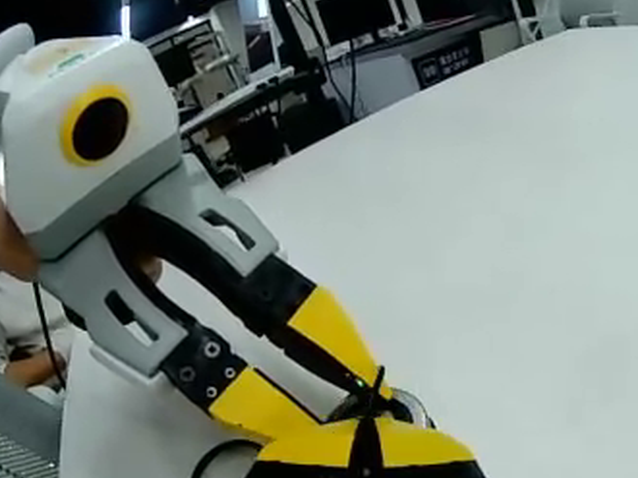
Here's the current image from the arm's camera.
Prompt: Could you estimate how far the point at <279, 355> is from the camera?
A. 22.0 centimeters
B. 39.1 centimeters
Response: A

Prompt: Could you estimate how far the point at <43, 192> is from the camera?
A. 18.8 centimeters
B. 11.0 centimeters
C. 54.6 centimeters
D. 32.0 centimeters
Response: B

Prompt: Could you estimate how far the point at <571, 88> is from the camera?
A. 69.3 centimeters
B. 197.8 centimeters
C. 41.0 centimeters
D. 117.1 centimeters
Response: C

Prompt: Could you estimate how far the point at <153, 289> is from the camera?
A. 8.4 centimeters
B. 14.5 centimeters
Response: B

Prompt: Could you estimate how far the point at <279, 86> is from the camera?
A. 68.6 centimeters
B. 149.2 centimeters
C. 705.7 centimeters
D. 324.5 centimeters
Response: A

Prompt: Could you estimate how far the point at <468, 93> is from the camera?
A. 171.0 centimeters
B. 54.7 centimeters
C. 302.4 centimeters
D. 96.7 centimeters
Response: B

